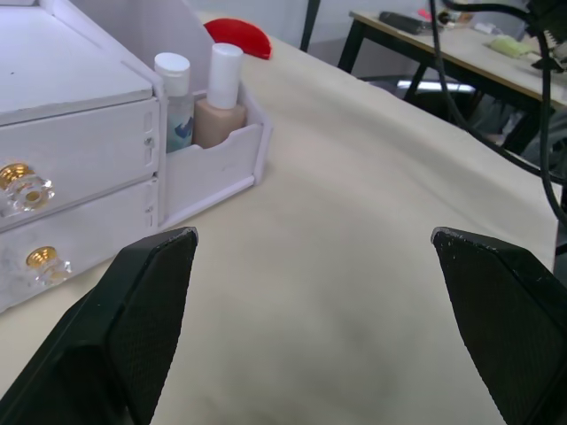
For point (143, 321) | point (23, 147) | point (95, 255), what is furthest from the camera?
point (95, 255)

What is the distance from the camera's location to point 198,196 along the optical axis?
28.4 cm

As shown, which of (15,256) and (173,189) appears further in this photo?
(173,189)

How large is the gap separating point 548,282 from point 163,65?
0.809 ft

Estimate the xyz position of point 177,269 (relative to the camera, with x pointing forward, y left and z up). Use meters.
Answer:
(0.085, 0.026, -0.015)

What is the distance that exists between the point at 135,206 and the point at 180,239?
153mm

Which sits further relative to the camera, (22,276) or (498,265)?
(22,276)

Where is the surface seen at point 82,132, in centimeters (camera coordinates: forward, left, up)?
(17.0, 9.8, 3.7)

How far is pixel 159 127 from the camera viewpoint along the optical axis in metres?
0.210

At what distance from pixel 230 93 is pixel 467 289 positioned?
24.8cm

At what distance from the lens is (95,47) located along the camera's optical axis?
0.732ft

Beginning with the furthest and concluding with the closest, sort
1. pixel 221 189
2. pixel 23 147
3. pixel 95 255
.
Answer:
pixel 221 189 → pixel 95 255 → pixel 23 147

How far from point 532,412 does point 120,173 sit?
205mm

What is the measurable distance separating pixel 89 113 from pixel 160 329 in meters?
0.137

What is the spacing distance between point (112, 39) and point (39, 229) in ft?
0.412

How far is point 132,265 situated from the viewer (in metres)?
0.070

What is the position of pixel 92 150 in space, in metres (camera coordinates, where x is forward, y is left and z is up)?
(0.179, 0.098, 0.030)

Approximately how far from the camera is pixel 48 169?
16.7 cm

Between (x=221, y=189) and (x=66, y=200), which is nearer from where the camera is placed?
(x=66, y=200)

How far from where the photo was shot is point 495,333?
0.237 feet

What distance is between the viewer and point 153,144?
210 mm

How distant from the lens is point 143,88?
19.1 cm

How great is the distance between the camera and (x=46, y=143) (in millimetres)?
161
